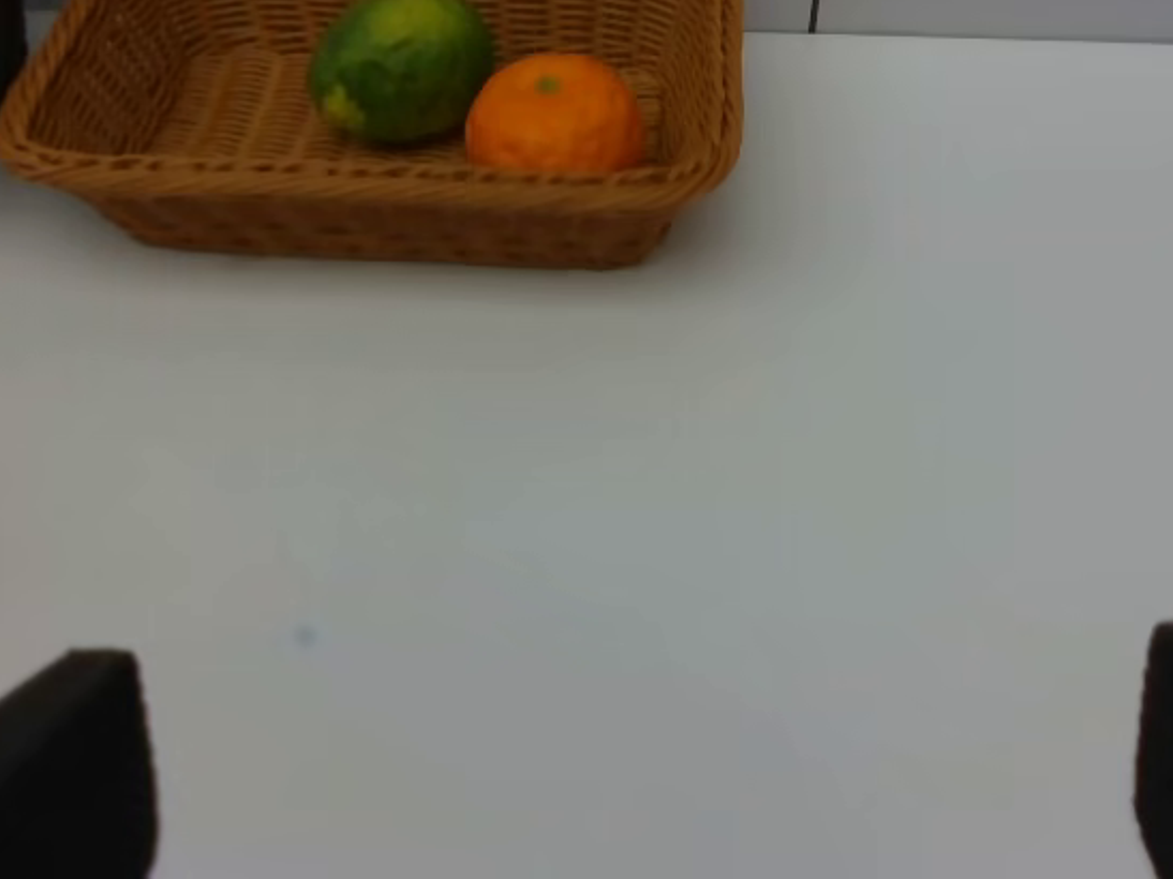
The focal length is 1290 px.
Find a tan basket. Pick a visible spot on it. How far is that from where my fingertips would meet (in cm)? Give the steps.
Where the fingertips would meet: at (649, 703), depth ≈ 12.0 cm
Tan basket: at (348, 215), depth ≈ 52.3 cm
Ahead = object depth - fingertip depth = 52.3 - 12.0 = 40.3 cm
Right of the fingertips ≈ -10.6 cm
Down from the fingertips ≈ -9.4 cm
Straight-line distance = √(ahead² + right² + down²) = √(40.3² + (-10.6)² + (-9.4)²) = 42.7 cm
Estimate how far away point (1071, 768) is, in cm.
39.7
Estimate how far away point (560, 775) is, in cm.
39.7
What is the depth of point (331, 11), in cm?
64.7
